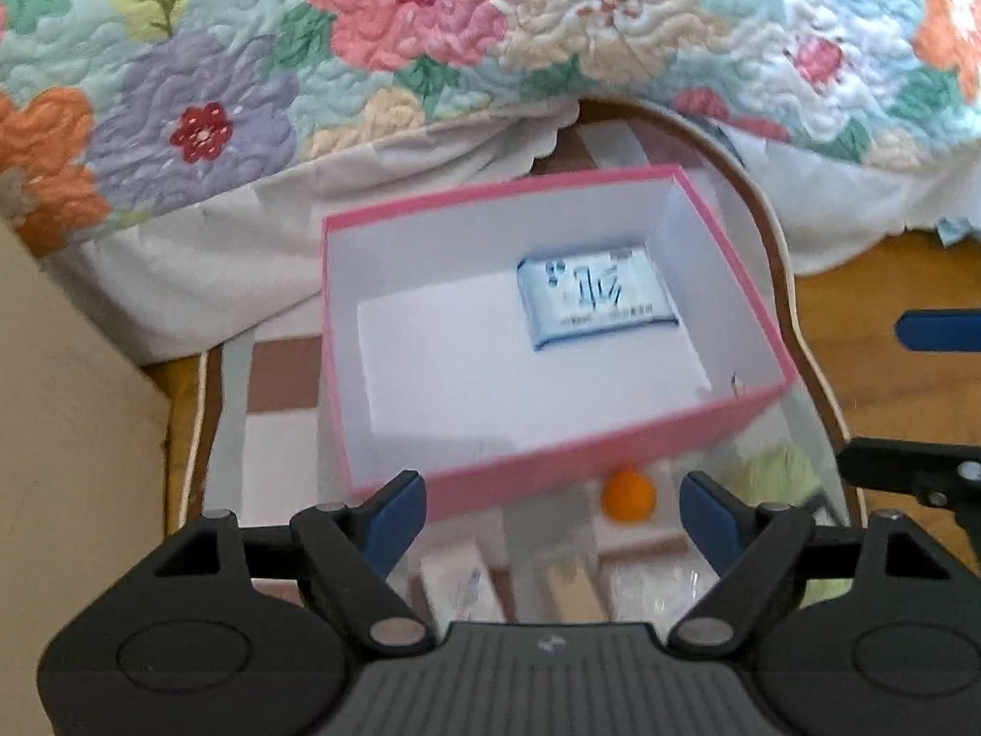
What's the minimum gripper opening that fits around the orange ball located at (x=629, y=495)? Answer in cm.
Roughly 4 cm
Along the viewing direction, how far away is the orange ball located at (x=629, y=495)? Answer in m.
Roughly 0.33 m
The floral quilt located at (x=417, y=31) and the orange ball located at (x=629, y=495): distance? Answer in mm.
Roughly 359 mm
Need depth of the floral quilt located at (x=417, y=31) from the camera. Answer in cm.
Roughly 32 cm
